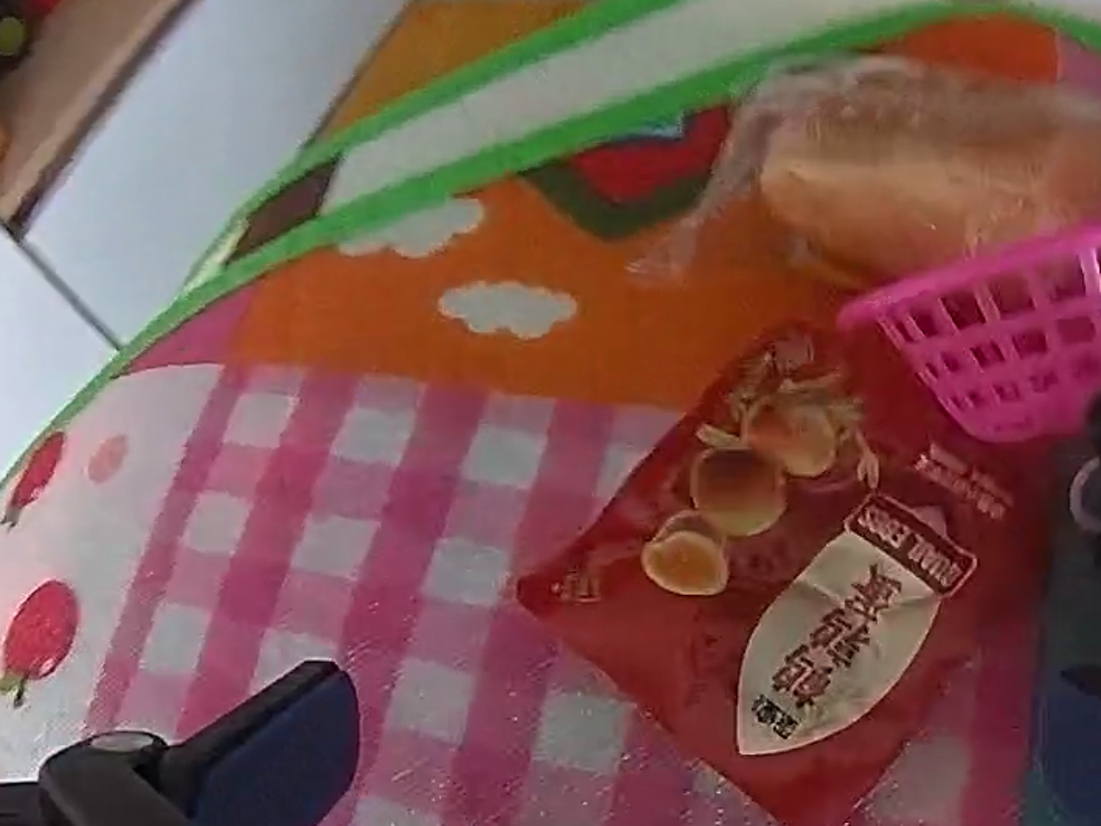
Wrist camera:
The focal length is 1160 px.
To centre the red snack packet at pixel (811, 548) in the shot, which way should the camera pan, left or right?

right

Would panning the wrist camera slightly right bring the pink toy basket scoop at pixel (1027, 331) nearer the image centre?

yes

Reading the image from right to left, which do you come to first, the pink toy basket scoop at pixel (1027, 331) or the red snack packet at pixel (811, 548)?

the pink toy basket scoop

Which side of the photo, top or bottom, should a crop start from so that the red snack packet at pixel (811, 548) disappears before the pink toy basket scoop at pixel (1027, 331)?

bottom

